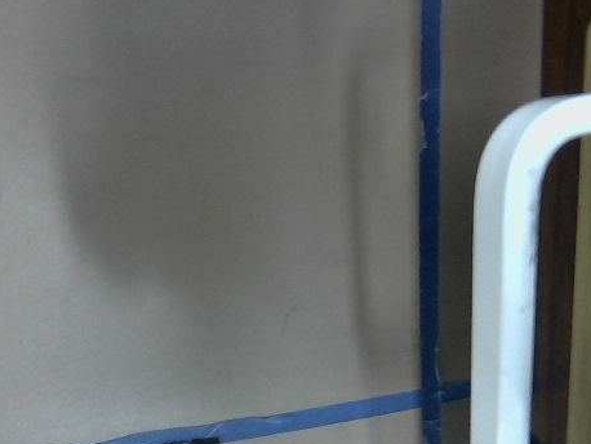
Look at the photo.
So how far is the point at column 403, row 163 from the point at column 130, row 301, in centimeters? Roughly is fine.
Answer:
13
Judging by depth only, is the point at column 403, row 163 nearer to the viewer than the point at column 580, row 125?
Answer:
No
For this photo, is the point at column 35, row 85 or the point at column 412, row 257 closer to the camera?
Answer:
point at column 35, row 85
Give the depth of the point at column 8, row 404 relative to the camera. Answer in centimeters. Roughly is fine.
Answer:
25
Distance between the point at column 580, row 125 and the point at column 198, row 133 please
Answer in centimeters. Roughly is fine.
Answer:
16
